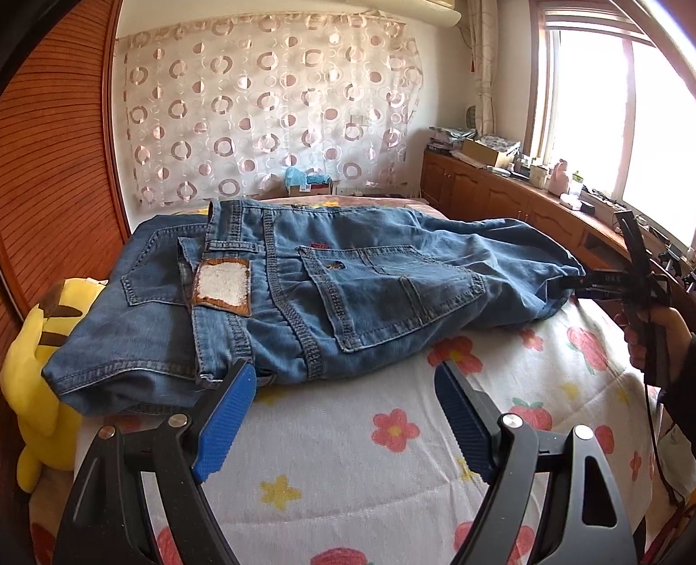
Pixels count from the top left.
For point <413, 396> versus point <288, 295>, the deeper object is point <288, 295>.
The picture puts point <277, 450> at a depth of 15.5 centimetres.
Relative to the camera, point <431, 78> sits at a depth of 169.7 centimetres.
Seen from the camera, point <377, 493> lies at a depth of 13.4 centimetres.
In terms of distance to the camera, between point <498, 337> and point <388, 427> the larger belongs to point <498, 337>.
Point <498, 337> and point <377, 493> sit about 19.7 centimetres from each other.
